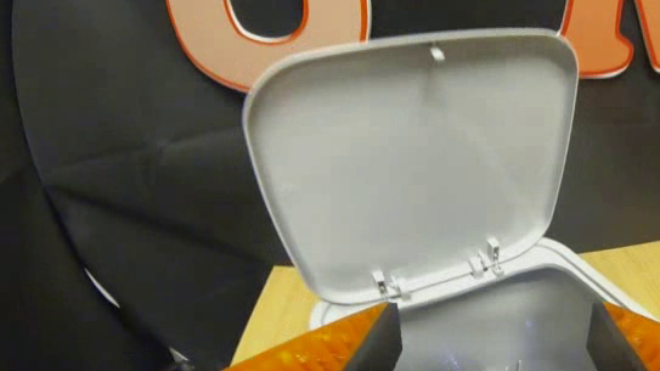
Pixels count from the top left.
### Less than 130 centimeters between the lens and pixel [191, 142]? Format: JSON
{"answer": true}

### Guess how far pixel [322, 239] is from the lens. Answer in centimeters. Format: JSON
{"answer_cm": 25.1}

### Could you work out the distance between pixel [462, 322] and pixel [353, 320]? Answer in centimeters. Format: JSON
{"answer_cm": 23.6}

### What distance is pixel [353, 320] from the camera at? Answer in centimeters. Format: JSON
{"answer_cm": 14.5}

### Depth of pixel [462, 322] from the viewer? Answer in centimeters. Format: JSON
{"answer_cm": 33.3}

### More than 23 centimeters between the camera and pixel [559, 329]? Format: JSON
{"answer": true}

